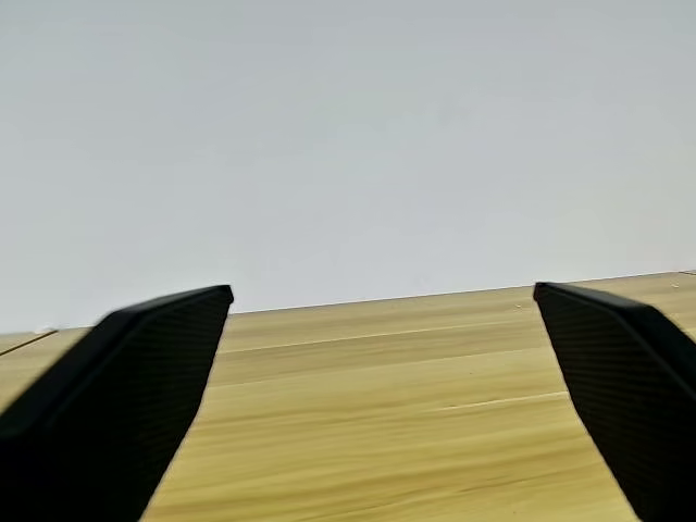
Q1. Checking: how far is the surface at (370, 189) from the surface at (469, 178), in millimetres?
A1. ~215 mm

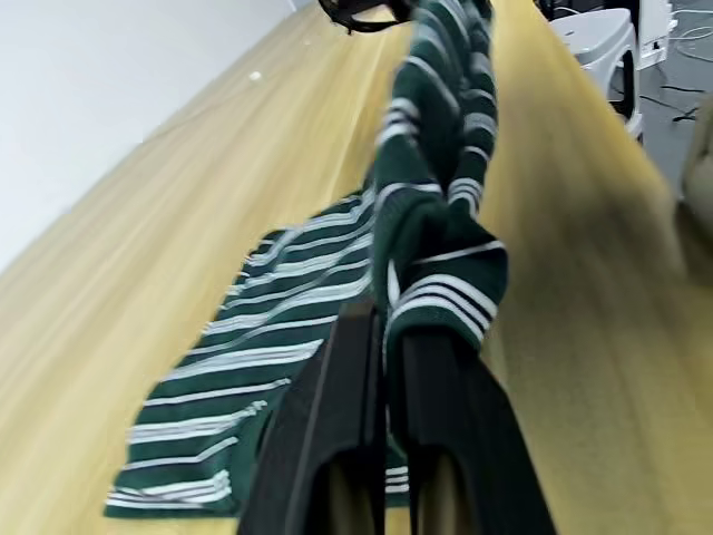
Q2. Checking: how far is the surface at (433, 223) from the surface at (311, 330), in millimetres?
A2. ~146 mm

